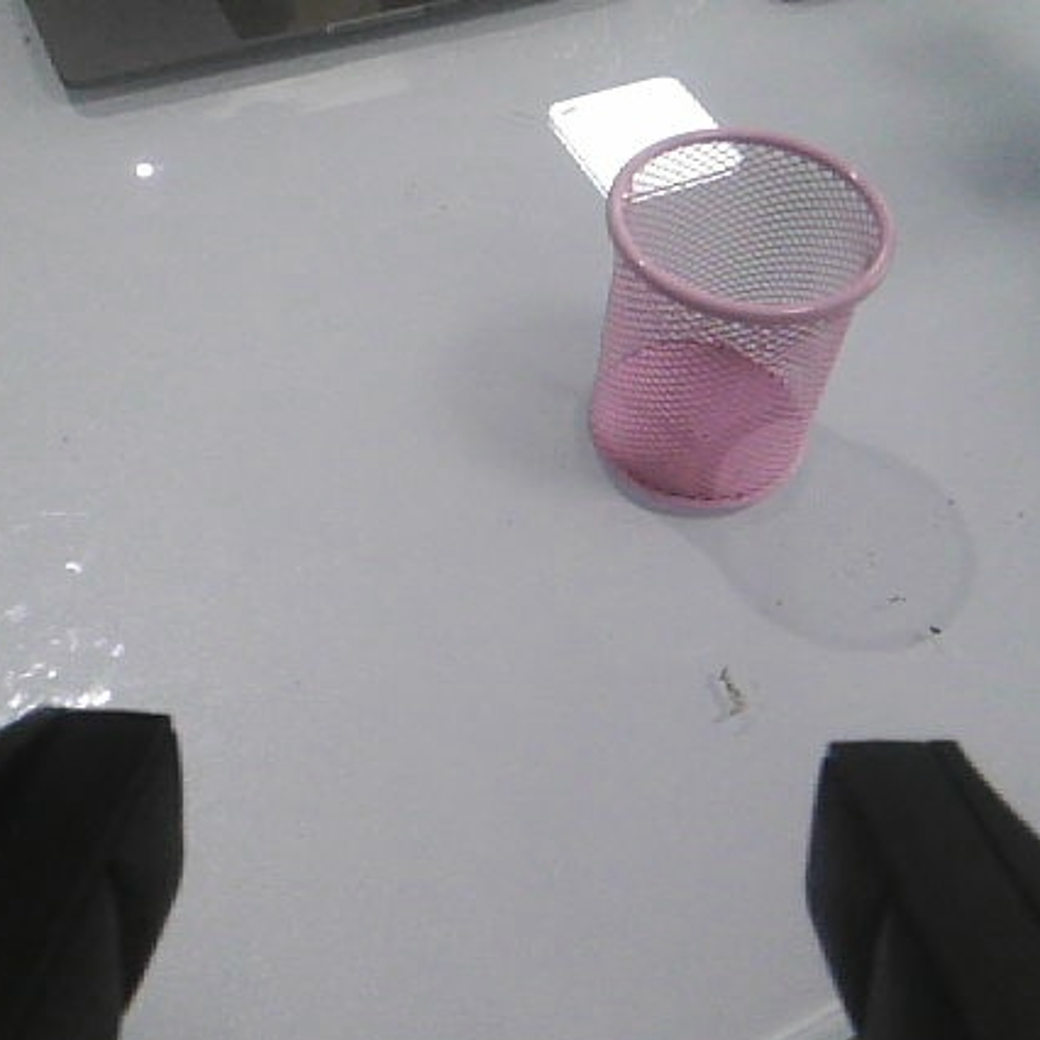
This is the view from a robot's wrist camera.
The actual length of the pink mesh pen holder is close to 5 inches.
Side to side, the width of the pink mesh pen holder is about 3 inches.
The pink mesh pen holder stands 4 inches high.
